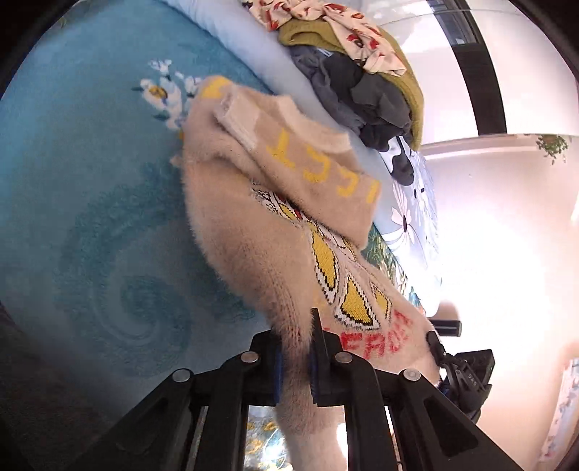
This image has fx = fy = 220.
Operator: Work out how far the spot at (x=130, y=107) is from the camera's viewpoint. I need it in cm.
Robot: I'd estimate 15.7 cm.
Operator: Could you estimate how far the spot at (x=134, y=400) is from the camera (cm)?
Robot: Estimated at 15.3 cm.
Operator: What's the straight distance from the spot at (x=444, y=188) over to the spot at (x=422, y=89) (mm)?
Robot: Straight line: 1807 mm.
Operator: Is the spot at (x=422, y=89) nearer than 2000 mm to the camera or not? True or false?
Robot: True.
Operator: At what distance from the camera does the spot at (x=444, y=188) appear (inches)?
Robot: Depth: 95.6 in.
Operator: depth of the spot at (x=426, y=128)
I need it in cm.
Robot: That's 133.7 cm.
